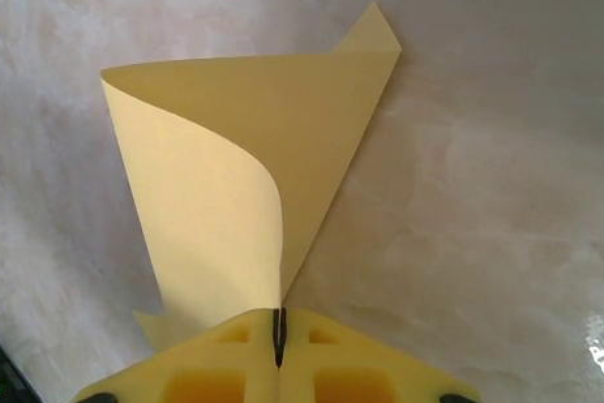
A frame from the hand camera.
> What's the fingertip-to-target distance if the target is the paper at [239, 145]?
approx. 5.0 centimeters
